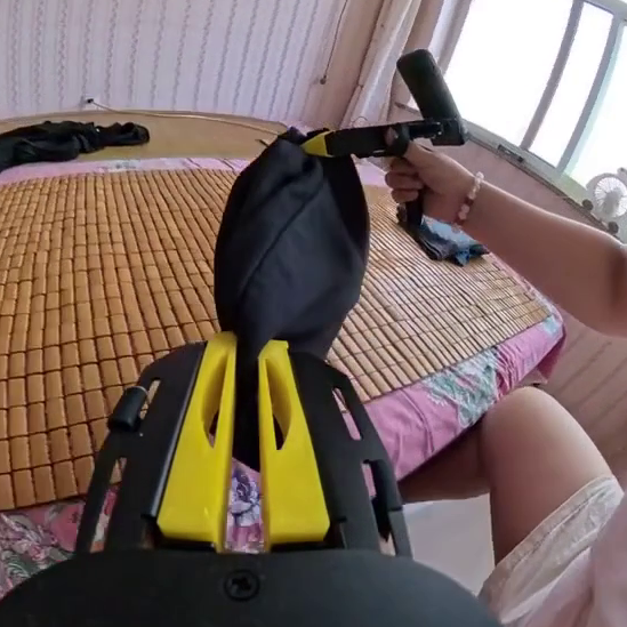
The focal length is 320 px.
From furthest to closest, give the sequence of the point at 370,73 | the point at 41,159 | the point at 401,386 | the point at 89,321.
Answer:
the point at 370,73 → the point at 41,159 → the point at 401,386 → the point at 89,321

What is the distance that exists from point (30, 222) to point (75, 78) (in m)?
1.377

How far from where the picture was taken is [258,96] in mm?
1805

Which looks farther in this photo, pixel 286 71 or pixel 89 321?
pixel 286 71

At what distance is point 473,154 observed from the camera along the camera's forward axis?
5.603ft

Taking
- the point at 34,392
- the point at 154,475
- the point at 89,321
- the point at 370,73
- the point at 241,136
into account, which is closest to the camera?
the point at 154,475

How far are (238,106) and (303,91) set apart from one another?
0.484 m

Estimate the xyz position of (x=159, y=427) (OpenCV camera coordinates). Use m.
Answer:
(-0.040, 0.030, 0.074)

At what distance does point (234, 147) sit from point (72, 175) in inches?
26.52

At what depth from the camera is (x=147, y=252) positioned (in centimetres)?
54.3

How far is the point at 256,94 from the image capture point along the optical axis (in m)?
1.789

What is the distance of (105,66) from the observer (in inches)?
46.21

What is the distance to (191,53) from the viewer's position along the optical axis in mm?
1389

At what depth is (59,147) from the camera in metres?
0.732

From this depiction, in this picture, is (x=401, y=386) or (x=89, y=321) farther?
(x=401, y=386)

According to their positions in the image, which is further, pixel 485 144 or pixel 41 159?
pixel 485 144

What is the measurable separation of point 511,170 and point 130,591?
2088 mm

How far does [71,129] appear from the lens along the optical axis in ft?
2.603

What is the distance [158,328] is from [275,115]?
81.19 inches

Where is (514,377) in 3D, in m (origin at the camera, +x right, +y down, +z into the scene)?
(0.484, 0.143, 0.686)

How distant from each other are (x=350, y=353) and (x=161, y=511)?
0.474 m

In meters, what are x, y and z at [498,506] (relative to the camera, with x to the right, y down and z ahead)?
(0.311, 0.298, 0.419)

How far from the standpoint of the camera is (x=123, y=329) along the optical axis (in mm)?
395
